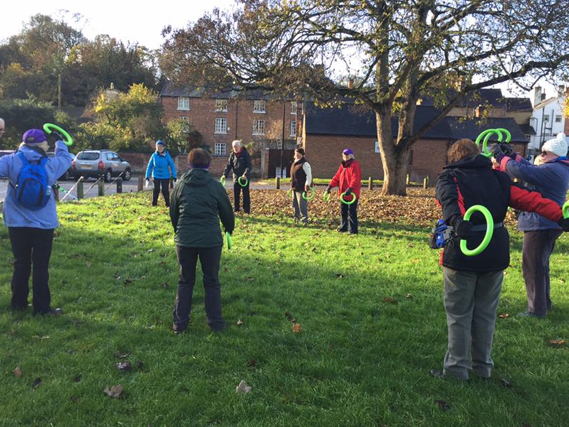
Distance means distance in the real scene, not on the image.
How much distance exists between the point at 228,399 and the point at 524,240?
13.2 ft

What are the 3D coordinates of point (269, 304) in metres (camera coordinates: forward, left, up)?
(5.80, 0.18, -1.12)

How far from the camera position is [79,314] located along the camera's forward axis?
5291mm

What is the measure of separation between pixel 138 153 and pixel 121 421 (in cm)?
3961

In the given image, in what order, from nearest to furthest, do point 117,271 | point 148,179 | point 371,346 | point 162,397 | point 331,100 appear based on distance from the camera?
point 162,397 < point 371,346 < point 117,271 < point 148,179 < point 331,100

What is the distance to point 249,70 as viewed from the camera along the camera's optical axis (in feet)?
58.5

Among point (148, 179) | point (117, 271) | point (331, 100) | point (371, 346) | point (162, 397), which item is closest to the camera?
point (162, 397)

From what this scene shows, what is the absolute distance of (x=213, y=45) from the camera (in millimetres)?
17737

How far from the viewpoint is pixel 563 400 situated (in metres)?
3.72

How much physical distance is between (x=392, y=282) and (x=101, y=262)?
456 centimetres

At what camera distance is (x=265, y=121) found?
55.6 m

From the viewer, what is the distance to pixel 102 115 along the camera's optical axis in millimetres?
45779

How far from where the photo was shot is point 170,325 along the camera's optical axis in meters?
5.06

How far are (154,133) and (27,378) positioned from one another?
134 feet

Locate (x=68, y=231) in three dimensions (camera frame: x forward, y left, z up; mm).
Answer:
(9743, 4422, -367)

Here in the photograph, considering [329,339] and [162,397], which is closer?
[162,397]

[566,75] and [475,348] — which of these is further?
[566,75]

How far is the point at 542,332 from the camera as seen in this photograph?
5121 mm

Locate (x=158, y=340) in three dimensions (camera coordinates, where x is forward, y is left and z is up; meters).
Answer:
(4.68, 1.25, -1.26)

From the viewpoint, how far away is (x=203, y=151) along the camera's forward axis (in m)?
4.94

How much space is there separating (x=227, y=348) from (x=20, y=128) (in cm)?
4708

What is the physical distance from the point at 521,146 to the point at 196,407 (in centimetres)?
4637
